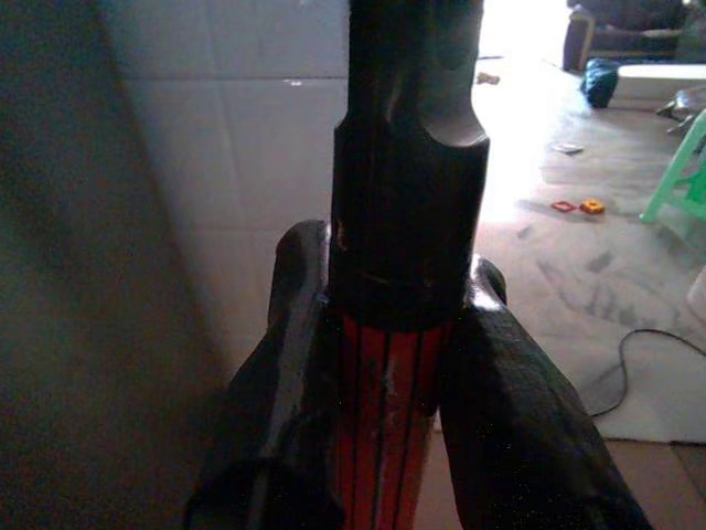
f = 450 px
- camera to the red handle @ (x=382, y=415) distance pls
- It's roughly 79 mm from the lens.
- I'm trying to figure out if the surface at (x=414, y=300) or the surface at (x=633, y=283) is closer to the camera. Which?
- The surface at (x=414, y=300) sits closer.
- The surface at (x=312, y=70) — depth?
- 565 mm or so.
